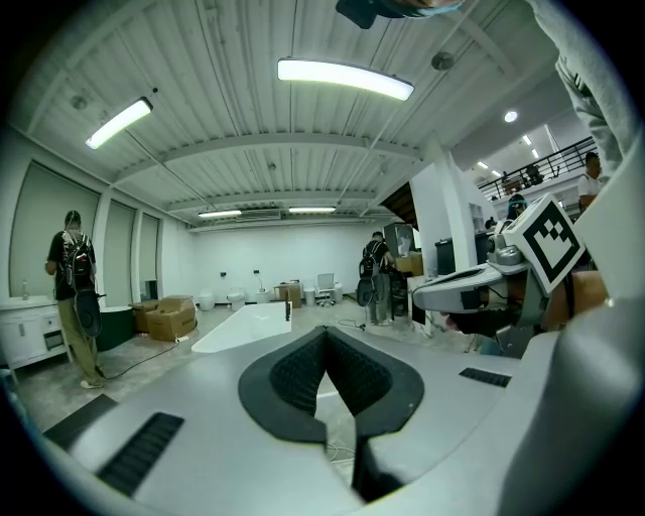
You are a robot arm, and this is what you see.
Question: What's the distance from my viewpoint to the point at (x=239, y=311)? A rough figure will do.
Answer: 1.9 metres

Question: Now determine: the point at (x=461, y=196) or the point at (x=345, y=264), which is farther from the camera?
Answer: the point at (x=345, y=264)

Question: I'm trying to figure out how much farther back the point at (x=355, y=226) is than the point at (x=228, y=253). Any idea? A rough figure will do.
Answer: 0.8 metres

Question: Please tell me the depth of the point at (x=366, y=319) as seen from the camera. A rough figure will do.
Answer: 2.7 metres

